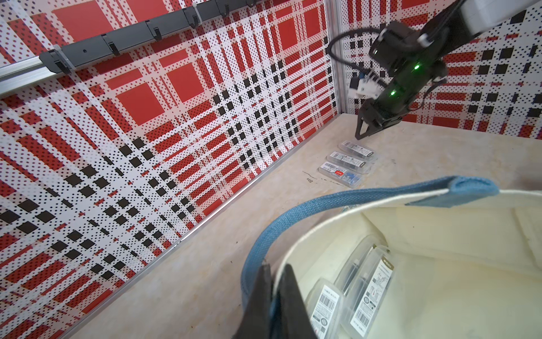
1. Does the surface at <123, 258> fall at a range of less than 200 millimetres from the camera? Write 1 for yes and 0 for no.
0
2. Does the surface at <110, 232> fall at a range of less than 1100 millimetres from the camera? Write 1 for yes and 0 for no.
1
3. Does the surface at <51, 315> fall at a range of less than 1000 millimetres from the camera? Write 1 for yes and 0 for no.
1
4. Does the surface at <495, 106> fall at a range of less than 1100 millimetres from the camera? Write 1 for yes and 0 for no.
1
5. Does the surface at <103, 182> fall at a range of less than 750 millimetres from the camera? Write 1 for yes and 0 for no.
1
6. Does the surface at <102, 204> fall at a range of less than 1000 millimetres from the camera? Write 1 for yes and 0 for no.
1
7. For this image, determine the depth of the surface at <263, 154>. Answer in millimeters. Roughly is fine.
731 millimetres
